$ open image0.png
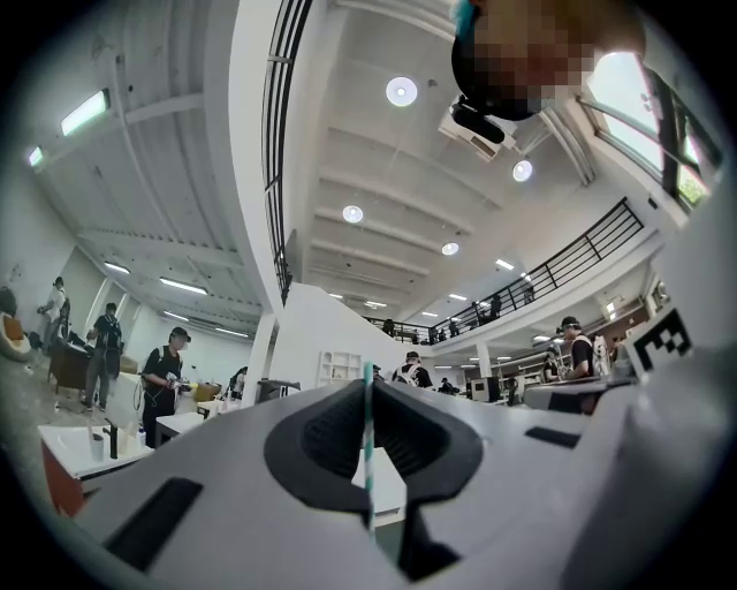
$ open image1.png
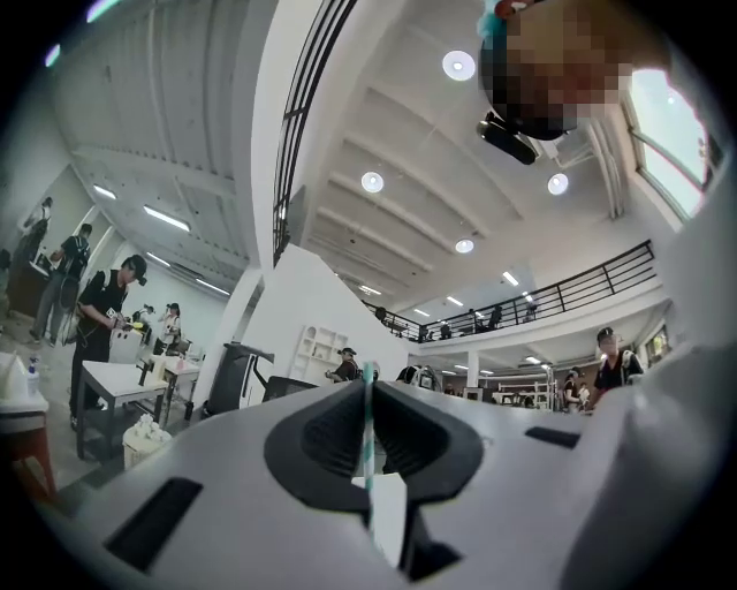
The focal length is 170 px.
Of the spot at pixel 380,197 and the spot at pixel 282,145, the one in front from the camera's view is the spot at pixel 282,145.
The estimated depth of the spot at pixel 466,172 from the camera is fourteen feet.
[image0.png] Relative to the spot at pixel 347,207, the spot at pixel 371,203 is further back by four feet.
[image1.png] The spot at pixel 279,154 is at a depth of six feet.
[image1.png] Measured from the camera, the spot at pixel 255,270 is ten feet away.
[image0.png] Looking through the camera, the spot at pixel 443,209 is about nineteen feet away.
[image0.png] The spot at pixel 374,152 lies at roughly fourteen feet from the camera.
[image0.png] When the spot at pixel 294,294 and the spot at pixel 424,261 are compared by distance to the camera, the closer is the spot at pixel 294,294.
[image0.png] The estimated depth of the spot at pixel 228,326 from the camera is eighteen feet.
